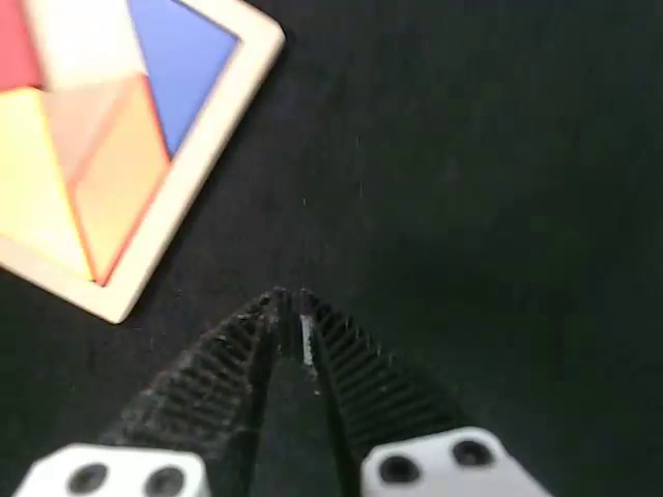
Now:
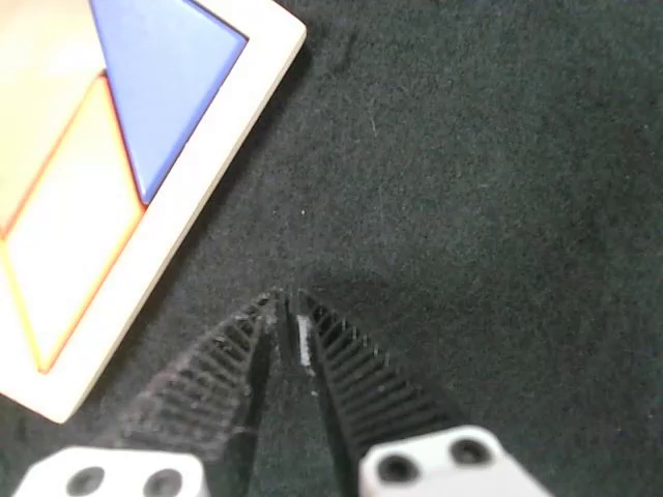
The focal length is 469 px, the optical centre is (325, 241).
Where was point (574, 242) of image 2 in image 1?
[503, 228]
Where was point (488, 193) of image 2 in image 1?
[439, 190]
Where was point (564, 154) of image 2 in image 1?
[495, 162]
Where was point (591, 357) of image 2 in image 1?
[516, 314]
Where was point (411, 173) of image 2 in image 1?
[382, 174]
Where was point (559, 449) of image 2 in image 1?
[494, 385]
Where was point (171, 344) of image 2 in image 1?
[203, 298]
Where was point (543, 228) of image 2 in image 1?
[480, 216]
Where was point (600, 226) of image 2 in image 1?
[522, 216]
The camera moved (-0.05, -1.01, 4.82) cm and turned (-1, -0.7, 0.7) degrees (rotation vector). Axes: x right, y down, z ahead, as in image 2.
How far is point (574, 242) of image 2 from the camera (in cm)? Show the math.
Match in image 1: (503, 228)
Lens distortion: small
Corrected for the turn = (503, 228) rotated by (1, 0.7, -0.7) degrees = (509, 218)
Shift in x = 509 − 574 = -65 px
Pixels from centre = 509 − 325 = 184 px
Depth = (focal length × move right − pixels from centre × move ahead) ÷ shift = (469 × (-0.05) − 184 × 4.82) ÷ (-65) = (-23.45 − 886.88) ÷ (-65) = -910.33 ÷ (-65) = 14.0 cm
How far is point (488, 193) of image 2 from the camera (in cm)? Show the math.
Match in image 1: (439, 190)
Lens distortion: small
Corrected for the turn = (439, 190) rotated by (1, 0.7, -0.7) degrees = (445, 180)
Shift in x = 445 − 488 = -43 px
Pixels from centre = 445 − 325 = 120 px
Depth = (focal length × move right − pixels from centre × move ahead) ÷ shift = (469 × (-0.05) − 120 × 4.82) ÷ (-43) = (-23.45 − 578.4) ÷ (-43) = -601.85 ÷ (-43) = 14.0 cm
